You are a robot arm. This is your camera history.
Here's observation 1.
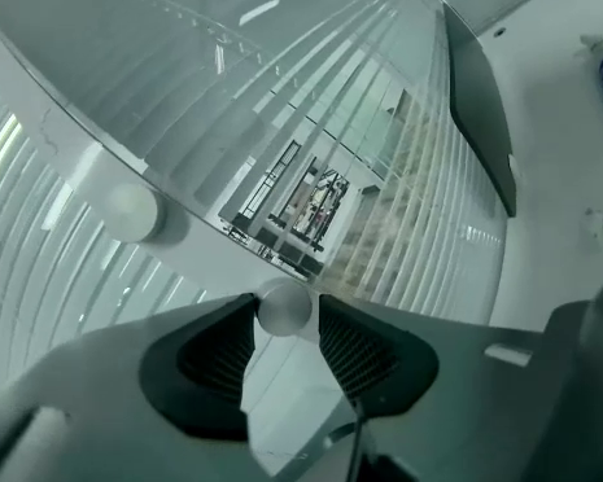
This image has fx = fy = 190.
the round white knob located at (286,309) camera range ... 12cm
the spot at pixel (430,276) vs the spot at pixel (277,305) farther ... the spot at pixel (430,276)
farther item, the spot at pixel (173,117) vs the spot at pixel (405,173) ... the spot at pixel (405,173)
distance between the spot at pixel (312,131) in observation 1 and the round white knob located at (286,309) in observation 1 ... 14cm
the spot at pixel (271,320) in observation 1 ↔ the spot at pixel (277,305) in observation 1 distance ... 1cm
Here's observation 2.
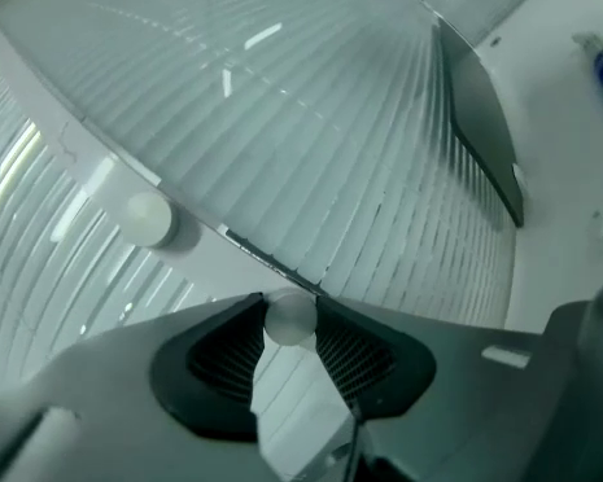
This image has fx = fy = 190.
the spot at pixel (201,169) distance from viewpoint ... 13cm
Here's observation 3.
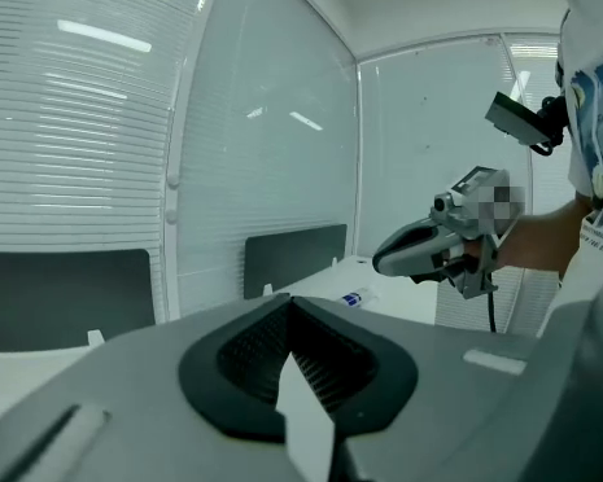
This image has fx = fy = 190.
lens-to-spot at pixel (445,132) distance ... 96cm
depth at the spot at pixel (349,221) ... 133cm
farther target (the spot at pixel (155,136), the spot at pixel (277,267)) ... the spot at pixel (277,267)
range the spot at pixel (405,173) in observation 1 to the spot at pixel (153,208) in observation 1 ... 22cm
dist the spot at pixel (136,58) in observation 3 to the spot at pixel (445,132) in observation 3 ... 152cm
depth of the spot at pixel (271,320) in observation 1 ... 12cm
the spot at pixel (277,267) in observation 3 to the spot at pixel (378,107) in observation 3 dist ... 130cm
